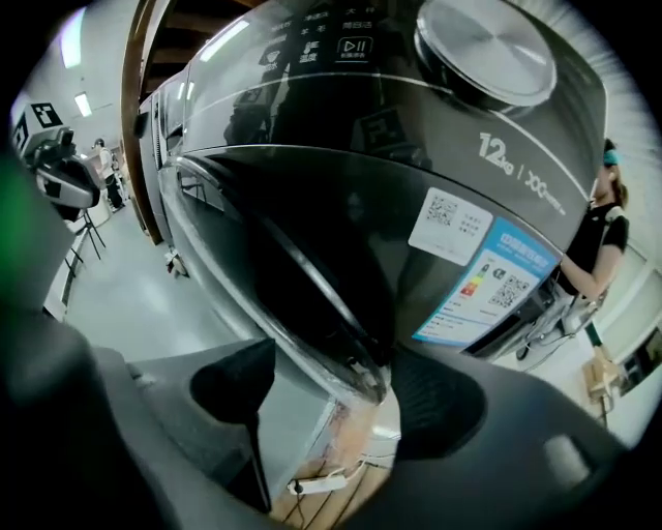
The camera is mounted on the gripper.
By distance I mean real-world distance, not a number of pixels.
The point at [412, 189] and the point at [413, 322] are 4.0 inches apart.
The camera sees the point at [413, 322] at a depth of 4.7 inches.
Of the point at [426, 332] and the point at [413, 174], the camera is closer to the point at [413, 174].
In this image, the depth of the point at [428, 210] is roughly 2.9 inches.
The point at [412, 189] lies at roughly 2.8 inches from the camera.
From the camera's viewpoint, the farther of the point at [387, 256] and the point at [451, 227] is the point at [387, 256].
